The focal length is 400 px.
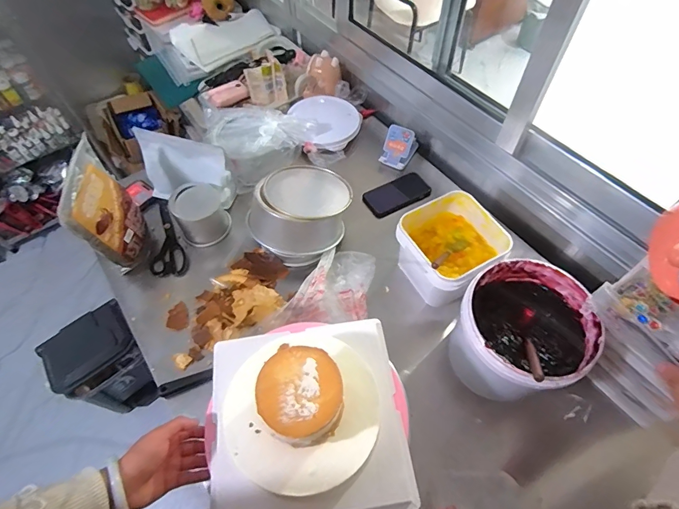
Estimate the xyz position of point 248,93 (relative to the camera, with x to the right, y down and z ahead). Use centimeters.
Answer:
(-26.3, -46.4, 115.6)

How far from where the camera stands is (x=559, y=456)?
79.7cm

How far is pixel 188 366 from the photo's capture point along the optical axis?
0.758m

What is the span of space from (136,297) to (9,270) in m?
1.361

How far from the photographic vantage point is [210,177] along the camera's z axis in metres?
0.885

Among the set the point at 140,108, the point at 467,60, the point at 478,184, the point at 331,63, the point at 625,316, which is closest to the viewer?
the point at 625,316

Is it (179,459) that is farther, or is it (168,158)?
(168,158)

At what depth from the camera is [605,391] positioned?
2.336 feet

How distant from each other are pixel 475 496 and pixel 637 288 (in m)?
0.371

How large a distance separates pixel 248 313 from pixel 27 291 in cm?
146.9

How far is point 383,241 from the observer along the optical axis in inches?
36.31

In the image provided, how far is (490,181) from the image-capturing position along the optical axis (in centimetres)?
94.7

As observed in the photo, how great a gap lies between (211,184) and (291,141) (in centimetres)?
21.5

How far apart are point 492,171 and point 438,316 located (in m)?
0.366

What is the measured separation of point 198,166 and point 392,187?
0.446 meters

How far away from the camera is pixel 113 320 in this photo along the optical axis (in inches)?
48.73

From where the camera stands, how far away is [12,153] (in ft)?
4.966

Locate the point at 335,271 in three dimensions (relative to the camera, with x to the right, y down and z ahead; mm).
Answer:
(-8, 36, 845)

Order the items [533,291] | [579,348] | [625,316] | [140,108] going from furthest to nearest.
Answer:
[140,108]
[533,291]
[579,348]
[625,316]

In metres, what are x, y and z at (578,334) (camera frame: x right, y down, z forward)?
(0.382, 0.128, 0.642)

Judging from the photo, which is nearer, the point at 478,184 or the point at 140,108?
the point at 478,184

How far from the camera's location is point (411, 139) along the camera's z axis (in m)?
0.958

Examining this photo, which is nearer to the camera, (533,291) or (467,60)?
(533,291)
